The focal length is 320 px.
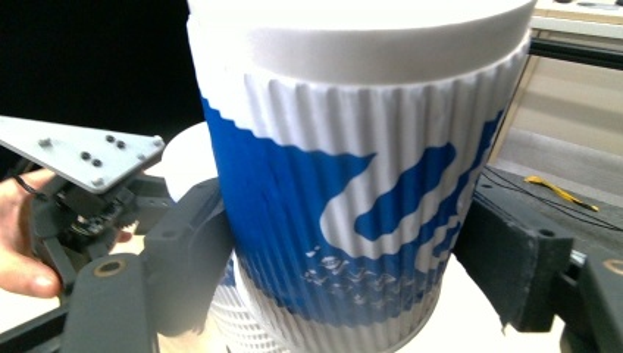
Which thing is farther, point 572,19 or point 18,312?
point 572,19

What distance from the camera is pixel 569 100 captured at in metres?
1.342

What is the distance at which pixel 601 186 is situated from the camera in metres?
1.470

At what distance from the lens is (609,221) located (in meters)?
1.324

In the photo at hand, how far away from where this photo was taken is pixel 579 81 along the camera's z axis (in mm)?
1287

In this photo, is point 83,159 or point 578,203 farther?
point 578,203

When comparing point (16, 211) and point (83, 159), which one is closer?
point (83, 159)

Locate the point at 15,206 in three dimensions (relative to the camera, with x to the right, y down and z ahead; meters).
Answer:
(-0.197, 0.021, 0.212)

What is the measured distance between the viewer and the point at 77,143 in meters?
0.193

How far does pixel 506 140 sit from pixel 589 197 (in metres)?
0.425

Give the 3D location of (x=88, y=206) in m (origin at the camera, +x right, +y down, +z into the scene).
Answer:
(-0.140, 0.020, 0.201)

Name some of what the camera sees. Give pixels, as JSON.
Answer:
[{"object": "cup", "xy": [353, 183]}]

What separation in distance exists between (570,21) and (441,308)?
49.87 inches

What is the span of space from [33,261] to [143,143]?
0.330ft

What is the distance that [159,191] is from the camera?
0.875 feet

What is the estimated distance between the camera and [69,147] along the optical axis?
0.620ft

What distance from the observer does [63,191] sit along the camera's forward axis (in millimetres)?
196

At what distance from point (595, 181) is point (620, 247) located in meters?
0.389
